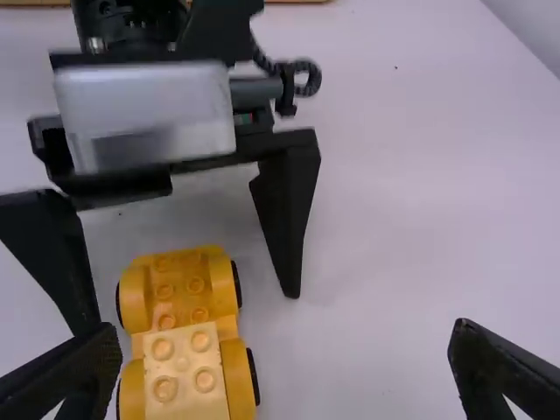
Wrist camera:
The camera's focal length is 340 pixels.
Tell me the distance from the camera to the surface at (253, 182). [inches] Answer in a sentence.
I'd say 8.3 inches.
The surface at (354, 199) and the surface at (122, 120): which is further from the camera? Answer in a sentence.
The surface at (354, 199) is the more distant one.
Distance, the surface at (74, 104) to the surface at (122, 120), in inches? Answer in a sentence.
The distance is about 0.4 inches.
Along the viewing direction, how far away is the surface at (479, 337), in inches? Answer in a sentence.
It's 3.2 inches away.
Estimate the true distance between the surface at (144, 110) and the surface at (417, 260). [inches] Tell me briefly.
~7.7 inches
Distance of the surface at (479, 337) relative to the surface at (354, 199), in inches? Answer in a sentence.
My estimate is 6.7 inches.
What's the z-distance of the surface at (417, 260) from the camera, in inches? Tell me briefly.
Maybe 8.9 inches.
